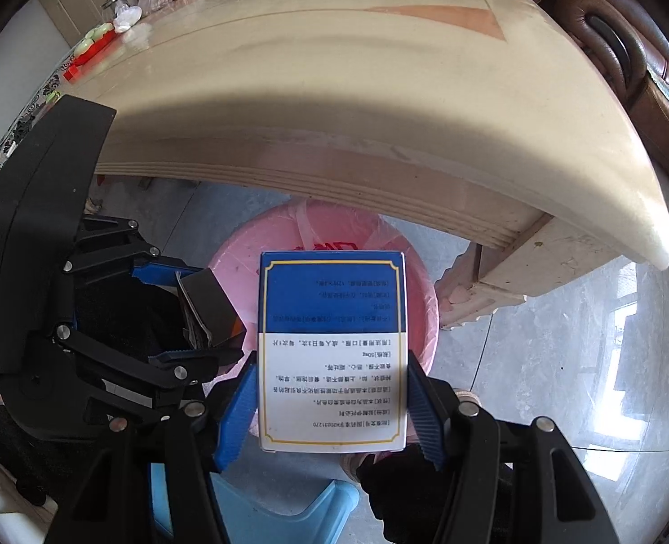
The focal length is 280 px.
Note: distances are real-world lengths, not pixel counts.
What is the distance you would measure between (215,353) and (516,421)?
590 mm

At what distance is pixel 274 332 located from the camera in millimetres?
105

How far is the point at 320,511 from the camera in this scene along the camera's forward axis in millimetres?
314

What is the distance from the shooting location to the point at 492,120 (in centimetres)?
8.4

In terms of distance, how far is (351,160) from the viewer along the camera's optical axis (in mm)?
150

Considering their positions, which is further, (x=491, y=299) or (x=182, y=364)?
(x=491, y=299)

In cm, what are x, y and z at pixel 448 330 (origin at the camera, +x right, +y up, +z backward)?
(22.3, -11.1, -49.7)

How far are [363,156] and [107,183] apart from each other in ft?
3.787

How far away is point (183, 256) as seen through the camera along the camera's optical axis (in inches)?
24.41

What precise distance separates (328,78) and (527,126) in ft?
0.285

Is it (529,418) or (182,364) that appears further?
(529,418)

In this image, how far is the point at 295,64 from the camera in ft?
0.345

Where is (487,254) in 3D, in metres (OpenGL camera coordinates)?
(0.136, 0.017, -0.219)

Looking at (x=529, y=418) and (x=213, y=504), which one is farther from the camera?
(x=529, y=418)

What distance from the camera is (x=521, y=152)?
0.082 meters

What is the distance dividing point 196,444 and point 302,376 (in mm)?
51

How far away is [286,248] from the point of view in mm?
362

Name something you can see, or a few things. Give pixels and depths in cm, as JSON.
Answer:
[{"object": "blue-and-white medicine box", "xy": [332, 351], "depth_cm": 10.4}, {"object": "table", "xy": [334, 95], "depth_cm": 9.6}]
